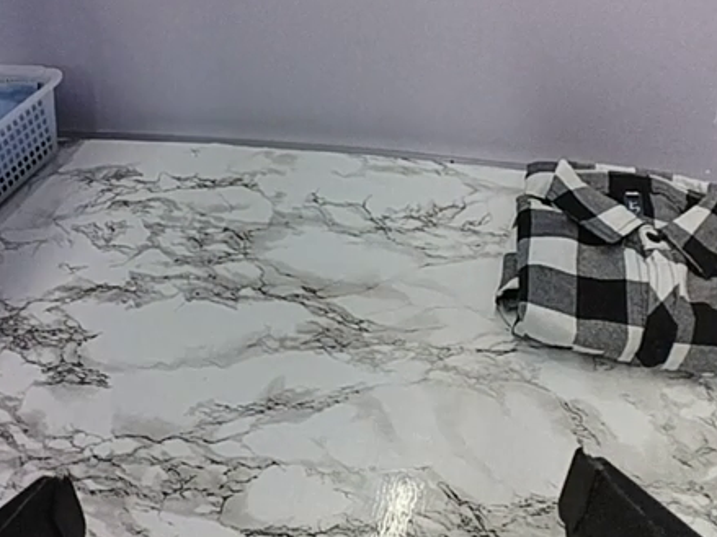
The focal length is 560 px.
Gripper yanks the collar sideways, camera view: which way does it go, left or right?
Answer:
Left.
When the gripper slides sideways to push the collar, which side of the gripper trails, left or right, from the camera's view?
Answer:
Left.
